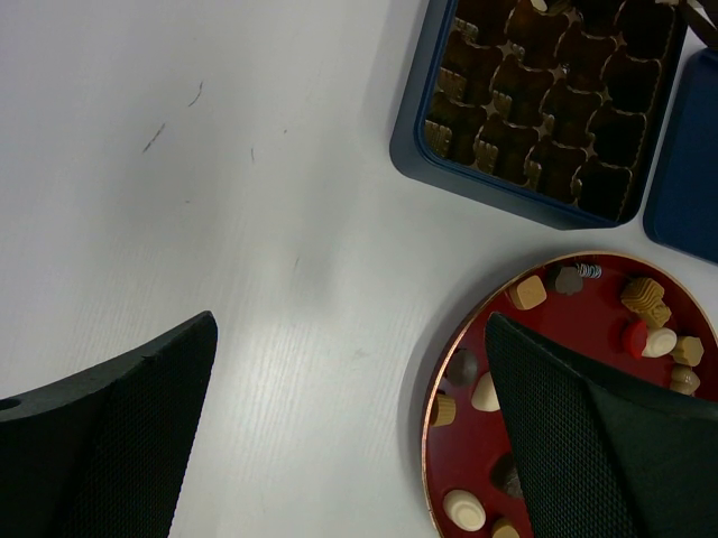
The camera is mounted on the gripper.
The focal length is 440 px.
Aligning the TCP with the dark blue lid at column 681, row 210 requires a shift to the right.
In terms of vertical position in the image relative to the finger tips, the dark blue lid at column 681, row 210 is further up.
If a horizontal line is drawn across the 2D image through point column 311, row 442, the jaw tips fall above it.
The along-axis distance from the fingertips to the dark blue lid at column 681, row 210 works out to 21.6 centimeters.
